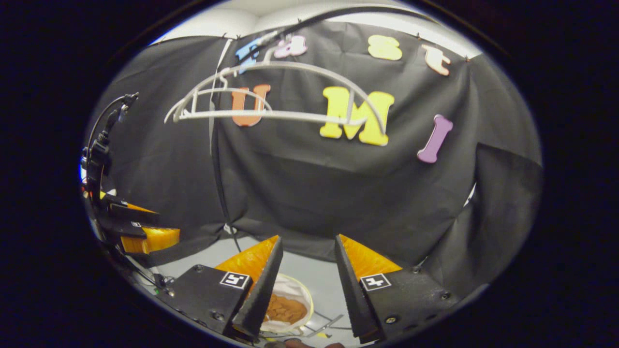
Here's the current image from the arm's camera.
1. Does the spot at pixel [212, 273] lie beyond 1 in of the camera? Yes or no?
Yes
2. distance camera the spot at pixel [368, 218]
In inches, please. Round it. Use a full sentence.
Relative to the camera, the spot at pixel [368, 218] sits at a depth of 35 in.
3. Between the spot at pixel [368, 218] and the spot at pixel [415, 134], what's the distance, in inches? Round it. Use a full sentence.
Going straight from the spot at pixel [368, 218] to the spot at pixel [415, 134] covers 24 in.
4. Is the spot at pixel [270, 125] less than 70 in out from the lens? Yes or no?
Yes
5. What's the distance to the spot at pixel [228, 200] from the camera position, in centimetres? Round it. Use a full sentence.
Measured from the camera, the spot at pixel [228, 200] is 101 cm away.
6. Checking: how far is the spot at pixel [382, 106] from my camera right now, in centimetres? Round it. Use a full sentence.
The distance from the camera to the spot at pixel [382, 106] is 65 cm.
